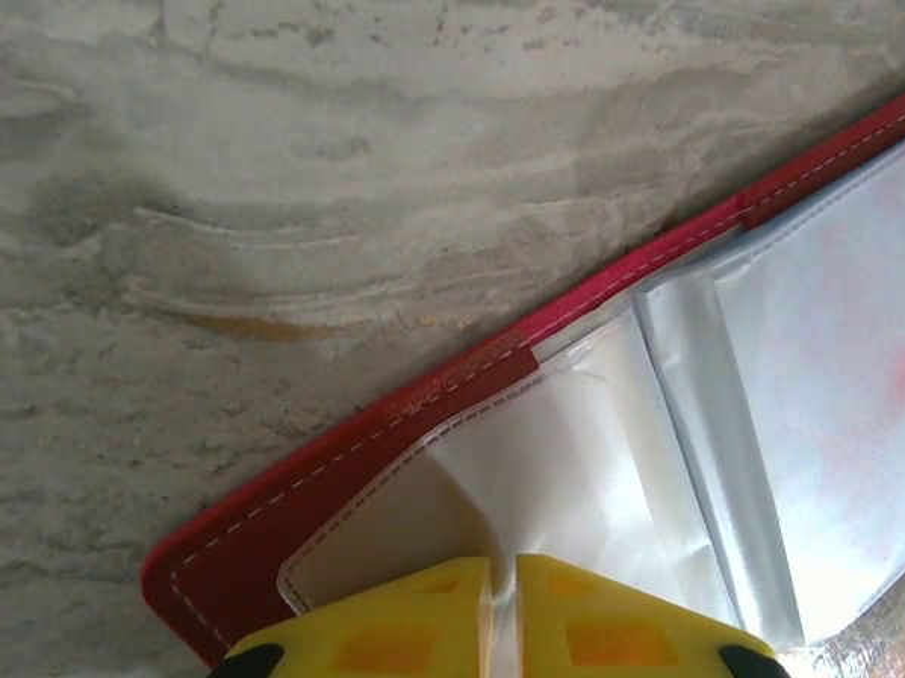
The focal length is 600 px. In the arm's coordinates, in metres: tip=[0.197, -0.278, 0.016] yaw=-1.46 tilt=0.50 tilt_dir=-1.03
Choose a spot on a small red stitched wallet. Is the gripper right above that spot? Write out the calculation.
Small red stitched wallet: pixel (590, 438)
Where the gripper would land: (485, 570)
Error right in the image ≈ 0.016 m
Error up in the image ≈ 0.022 m
Image right, in the arm's axes = (cos(yaw), sin(yaw)) = (cos(-1.46), sin(-1.46)) = (0.111, -0.994)
Image up, in the arm's axes = (-sin(yaw), cos(yaw)) = (0.994, 0.111)
Move = error right * image right + error up * image up = 0.016 * (0.111, -0.994) + 0.022 * (0.994, 0.111) = (0.024, -0.013) m
Goal = tip + move = (0.197, -0.278) + (0.024, -0.013) = (0.221, -0.291) m
Length of the move = sqrt(0.024^2 + (-0.013)^2) = 0.027 m
Lined up (within 0.02 m)? 0.027 >= 0.02, so no
